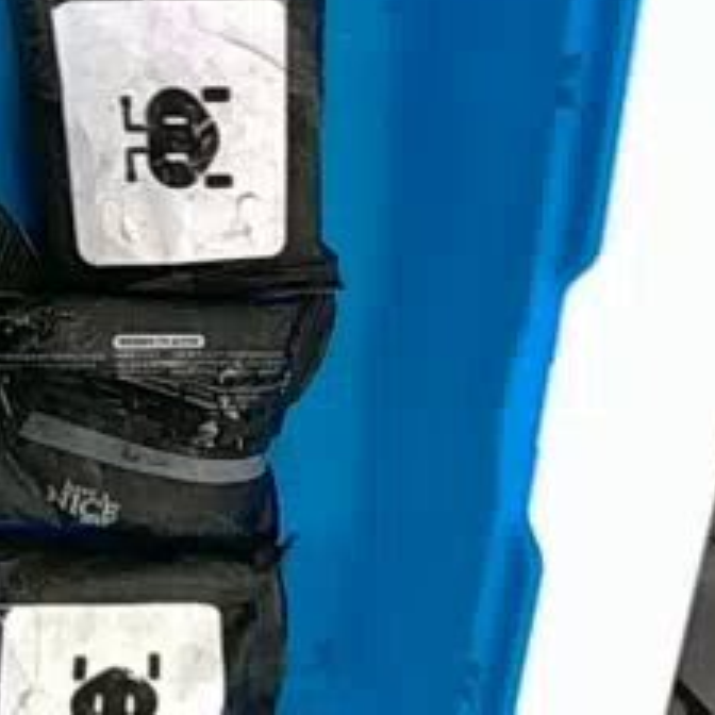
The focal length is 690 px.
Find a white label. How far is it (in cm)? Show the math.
Location: (170, 62)
Opposite edges: (170, 1), (170, 263)
Size in the image = 263 − 1 = 262 px
Physical size ≈ 6.8 cm
Depth = focal length × physical size / size in the image = 690 × 6.8 / 262 = 17.9 cm
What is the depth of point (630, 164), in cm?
28.1
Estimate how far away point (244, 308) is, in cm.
18.7
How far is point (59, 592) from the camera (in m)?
0.20
